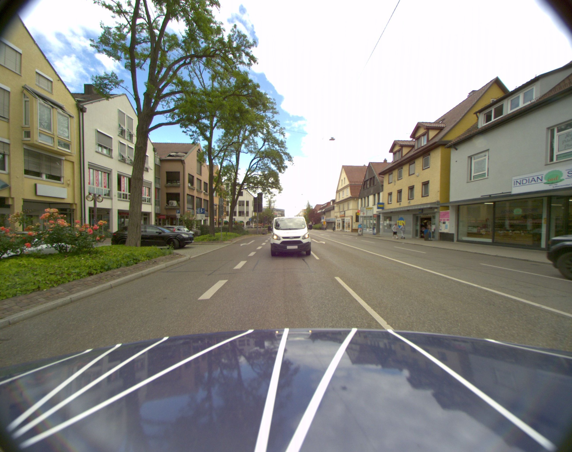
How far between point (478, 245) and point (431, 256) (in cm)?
755

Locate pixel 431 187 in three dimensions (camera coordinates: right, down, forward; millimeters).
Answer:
(13673, -3863, 18969)

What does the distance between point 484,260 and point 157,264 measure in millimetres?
14568

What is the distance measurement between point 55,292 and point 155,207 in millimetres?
26458

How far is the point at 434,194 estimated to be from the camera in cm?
1869

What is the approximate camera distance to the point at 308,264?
27.5ft

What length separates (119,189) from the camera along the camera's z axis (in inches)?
939

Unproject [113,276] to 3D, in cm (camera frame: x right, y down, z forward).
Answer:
(-511, 141, 591)

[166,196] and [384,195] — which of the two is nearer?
[384,195]

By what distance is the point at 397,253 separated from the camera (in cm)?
1131

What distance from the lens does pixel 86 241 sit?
6411 millimetres

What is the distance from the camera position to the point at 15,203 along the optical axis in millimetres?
13168

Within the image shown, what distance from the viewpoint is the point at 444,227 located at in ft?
57.3

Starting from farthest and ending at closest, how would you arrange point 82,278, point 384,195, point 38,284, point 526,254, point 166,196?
point 166,196 > point 384,195 > point 526,254 > point 82,278 > point 38,284

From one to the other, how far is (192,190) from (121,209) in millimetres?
12347

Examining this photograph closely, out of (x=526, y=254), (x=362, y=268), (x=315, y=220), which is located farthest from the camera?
(x=315, y=220)

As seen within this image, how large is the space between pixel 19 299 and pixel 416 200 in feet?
85.1

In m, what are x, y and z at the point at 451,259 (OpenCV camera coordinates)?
(7.86, 1.50, 9.58)

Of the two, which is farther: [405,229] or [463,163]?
[405,229]

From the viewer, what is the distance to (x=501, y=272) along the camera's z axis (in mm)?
6899

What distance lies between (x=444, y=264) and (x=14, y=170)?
25.1 metres

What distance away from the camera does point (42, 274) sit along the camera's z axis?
481 centimetres
